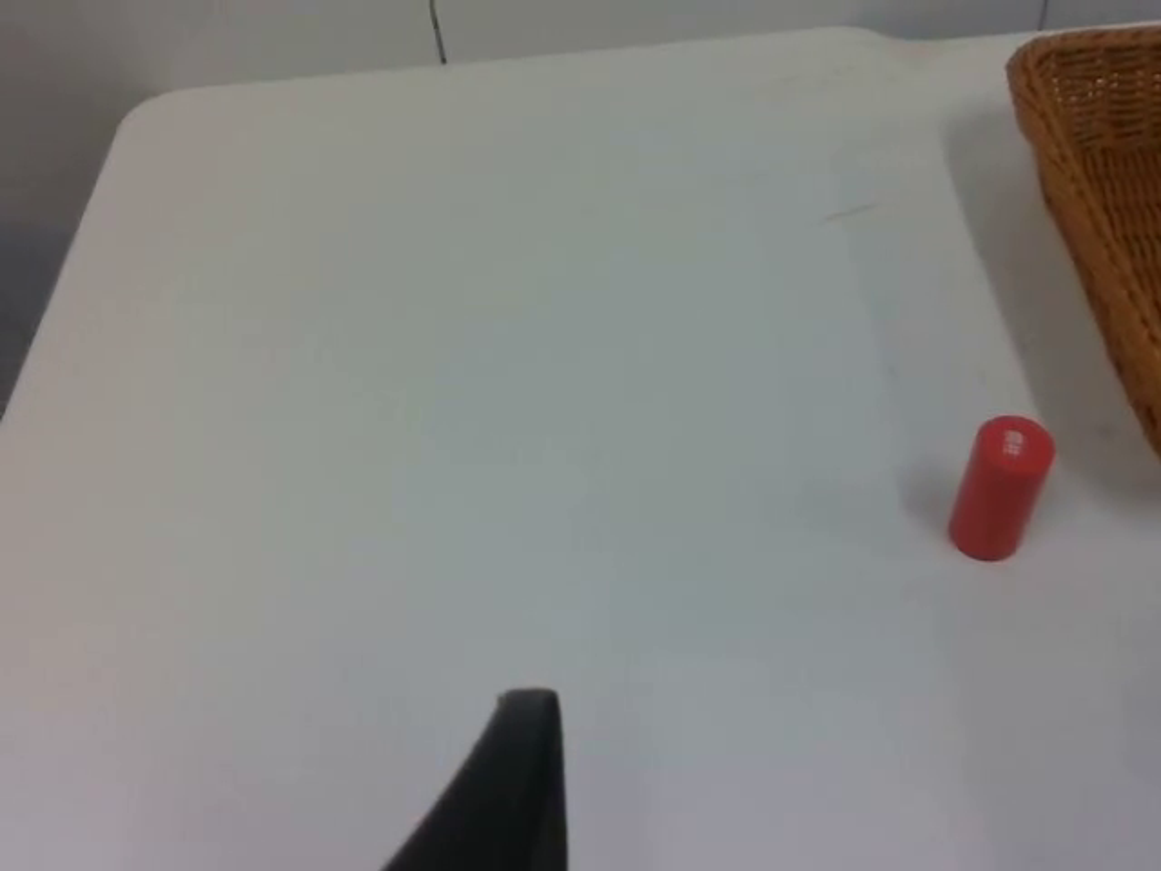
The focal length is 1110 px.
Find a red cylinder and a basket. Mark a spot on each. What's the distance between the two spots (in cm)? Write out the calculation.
Red cylinder: pixel (1013, 452), depth: about 42.7 cm
Basket: pixel (1085, 89), depth: about 61.4 cm
Gap in the image plane: about 22.7 cm
Depth gap = 61.4 - 42.7 = 18.7 cm
Distance = sqrt(gap in the image plane^2 + depth gap^2) = sqrt(22.7^2 + 18.7^2) = 29.4 cm
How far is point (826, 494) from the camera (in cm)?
49.2
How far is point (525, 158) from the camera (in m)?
0.675
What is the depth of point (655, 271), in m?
0.598
